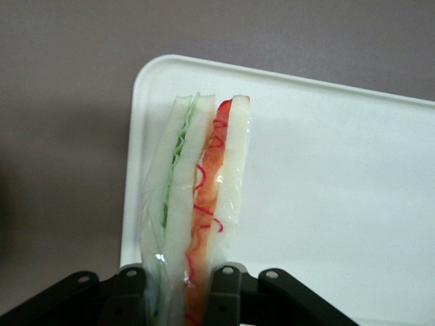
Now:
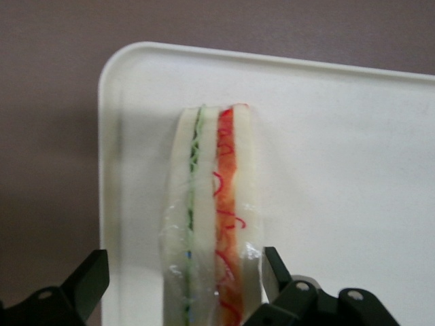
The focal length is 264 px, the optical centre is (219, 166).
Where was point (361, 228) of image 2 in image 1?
[334, 211]
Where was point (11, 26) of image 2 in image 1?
[68, 36]
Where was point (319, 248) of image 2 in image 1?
[300, 226]
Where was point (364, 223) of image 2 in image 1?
[336, 207]
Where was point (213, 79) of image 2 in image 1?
[223, 86]
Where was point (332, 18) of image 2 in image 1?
[318, 45]
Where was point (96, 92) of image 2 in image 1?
[130, 91]
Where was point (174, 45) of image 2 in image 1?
[194, 58]
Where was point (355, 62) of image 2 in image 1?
[334, 79]
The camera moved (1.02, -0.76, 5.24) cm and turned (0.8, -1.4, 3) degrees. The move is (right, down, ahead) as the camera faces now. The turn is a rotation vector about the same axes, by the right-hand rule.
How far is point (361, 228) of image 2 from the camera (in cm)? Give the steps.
Same point in image 1: (334, 211)
Lens distortion: small
With the camera's turn undone = (334, 211) rotated by (-0.8, 1.4, -3) degrees = (344, 209)
Disparity in y = 209 - 228 = -19 px
Pixels from centre = 209 - 166 = 43 px
Depth = (focal length · move down - pixels from centre · move ahead) / disparity = (264 · (-0.76) - 43 · 5.24) / (-19) = (-200.64 - 225.32) / (-19) = -425.96 / (-19) = 22.4 cm
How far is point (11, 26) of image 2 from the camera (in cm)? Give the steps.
Same point in image 1: (68, 36)
Lens distortion: small
With the camera's turn undone = (68, 36) rotated by (-0.8, 1.4, -3) degrees = (71, 50)
Disparity in x = 71 - 11 = 60 px
Pixels from centre = 71 - 219 = -148 px
Depth = (focal length · move right - pixels from centre · move ahead) / disparity = (264 · 1.02 - (-148) · 5.24) / 60 = (269.28 - (-775.52)) / 60 = 1044.8 / 60 = 17.4 cm
